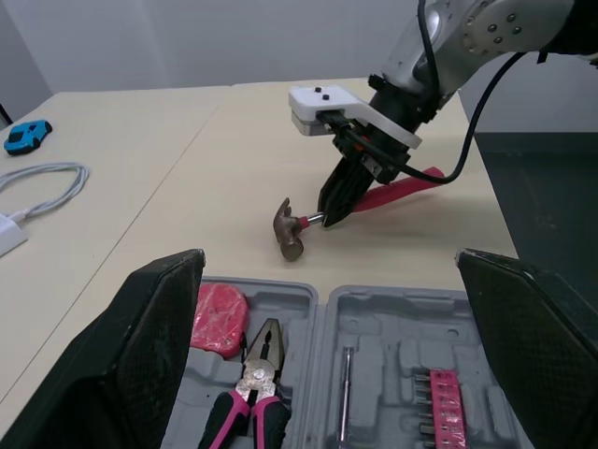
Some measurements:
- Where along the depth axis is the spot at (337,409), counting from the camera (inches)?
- ~8.8 inches.
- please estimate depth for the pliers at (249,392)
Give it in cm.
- ~23.5 centimetres.
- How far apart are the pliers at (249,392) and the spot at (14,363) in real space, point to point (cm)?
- ~20.7 centimetres.
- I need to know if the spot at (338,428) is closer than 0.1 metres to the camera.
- No.
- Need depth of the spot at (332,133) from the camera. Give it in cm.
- ~29.2 centimetres.
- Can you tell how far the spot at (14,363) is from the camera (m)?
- ~0.293 metres.
